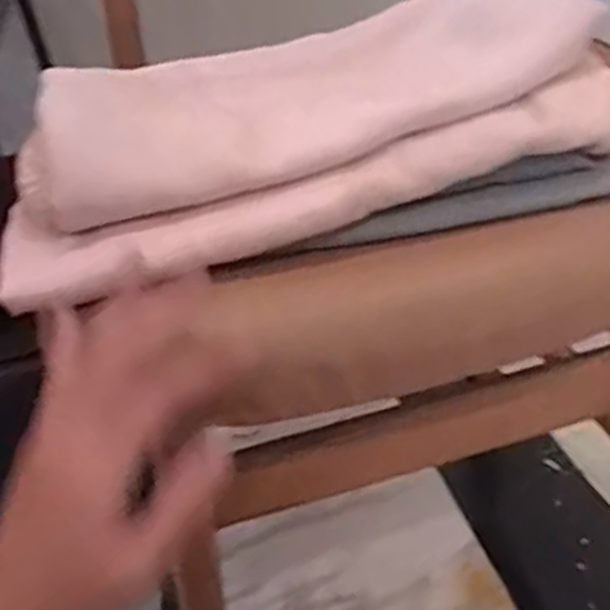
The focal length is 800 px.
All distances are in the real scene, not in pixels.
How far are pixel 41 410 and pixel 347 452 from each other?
0.670ft

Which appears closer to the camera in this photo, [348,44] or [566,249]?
[566,249]

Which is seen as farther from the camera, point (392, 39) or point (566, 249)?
point (392, 39)

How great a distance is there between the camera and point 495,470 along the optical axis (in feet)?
3.174

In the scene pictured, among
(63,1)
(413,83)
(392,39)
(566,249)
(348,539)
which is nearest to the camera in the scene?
(566,249)

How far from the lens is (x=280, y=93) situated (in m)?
0.478

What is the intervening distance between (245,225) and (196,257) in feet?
0.099

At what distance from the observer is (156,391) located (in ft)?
1.108

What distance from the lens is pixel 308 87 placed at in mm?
479

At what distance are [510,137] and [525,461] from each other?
24.13 inches

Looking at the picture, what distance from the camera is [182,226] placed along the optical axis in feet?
1.357

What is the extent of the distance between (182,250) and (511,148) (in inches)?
7.08

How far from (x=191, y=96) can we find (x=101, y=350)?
19.1cm

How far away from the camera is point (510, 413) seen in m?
0.517

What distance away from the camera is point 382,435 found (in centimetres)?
51.0

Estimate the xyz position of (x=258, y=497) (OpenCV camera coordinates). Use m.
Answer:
(-0.028, 0.119, 0.498)

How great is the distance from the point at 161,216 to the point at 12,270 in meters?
0.086

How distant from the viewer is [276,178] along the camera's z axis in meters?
0.415

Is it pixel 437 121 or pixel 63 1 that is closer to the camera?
pixel 437 121

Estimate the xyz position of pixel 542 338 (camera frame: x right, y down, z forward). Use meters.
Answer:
(0.124, 0.017, 0.407)

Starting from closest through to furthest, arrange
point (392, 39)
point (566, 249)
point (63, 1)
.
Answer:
point (566, 249) < point (392, 39) < point (63, 1)

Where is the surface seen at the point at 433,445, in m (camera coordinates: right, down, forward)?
(0.085, 0.092, 0.517)

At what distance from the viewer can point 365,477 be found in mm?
516
